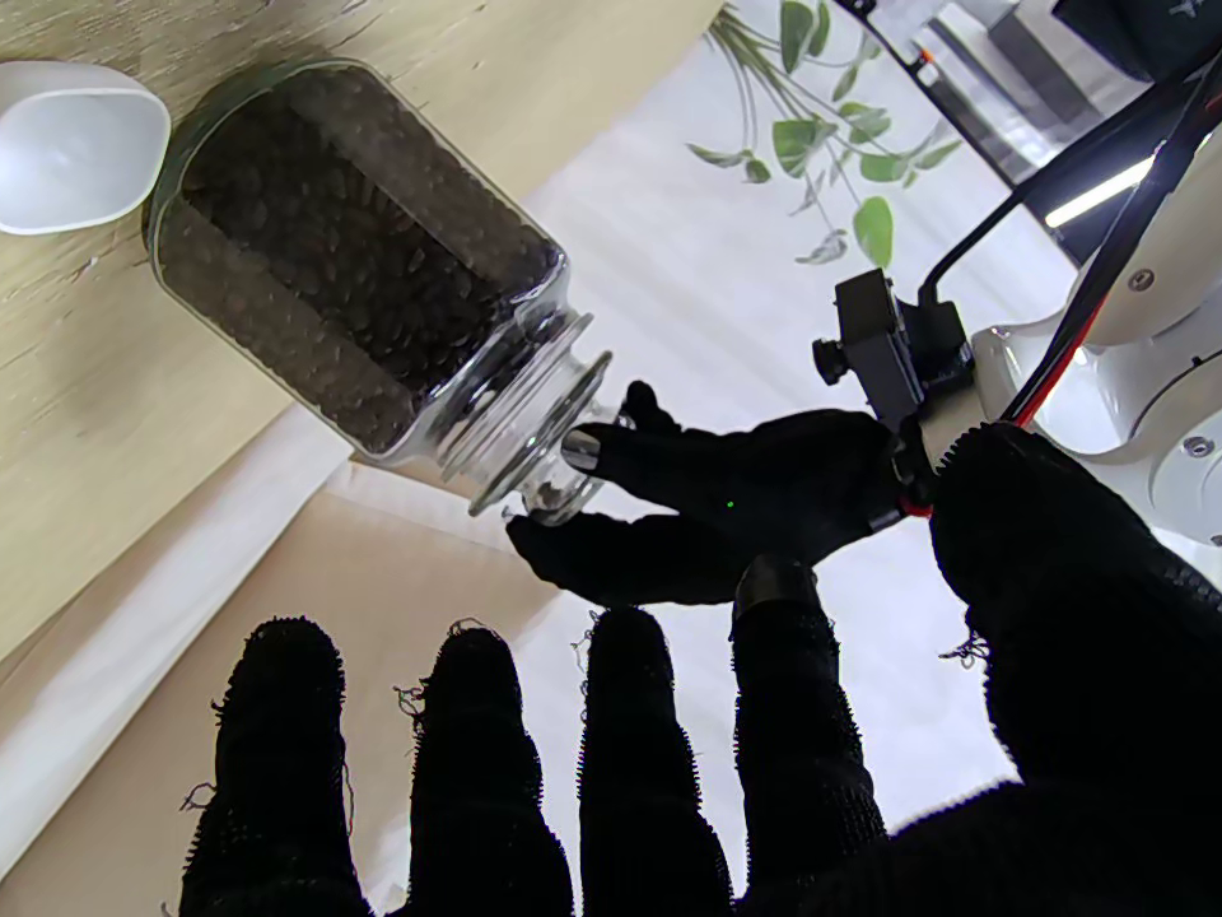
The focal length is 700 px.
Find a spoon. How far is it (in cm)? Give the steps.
Pixel: (50, 163)
Opposite edges: (4, 64), (4, 231)
Apparent size = 231 - 64 = 167 px
Actual size ~ 3.8 cm
Depth = focal length * actual size / apparent size = 700 * 3.8 / 167 = 15.9 cm
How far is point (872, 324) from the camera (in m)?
0.232
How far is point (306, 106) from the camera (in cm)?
23.5
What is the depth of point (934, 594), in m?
0.805
